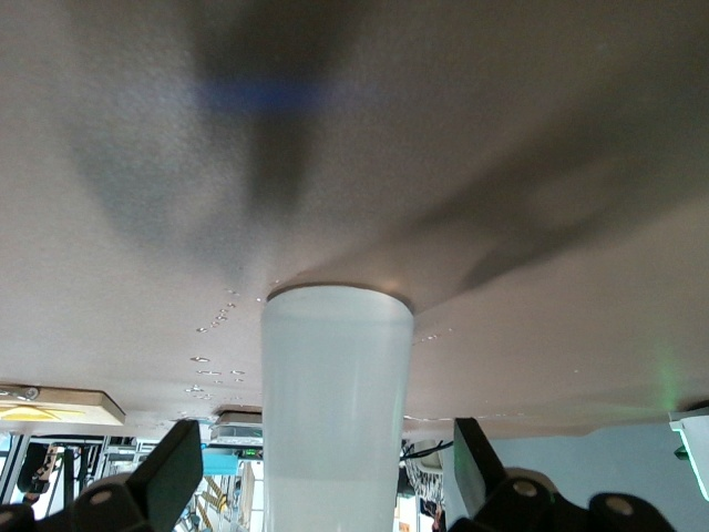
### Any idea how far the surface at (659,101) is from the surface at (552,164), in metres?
0.024

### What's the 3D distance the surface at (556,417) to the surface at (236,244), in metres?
0.616

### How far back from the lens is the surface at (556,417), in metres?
0.616

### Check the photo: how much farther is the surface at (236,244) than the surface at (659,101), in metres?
0.062

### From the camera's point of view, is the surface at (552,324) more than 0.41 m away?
no

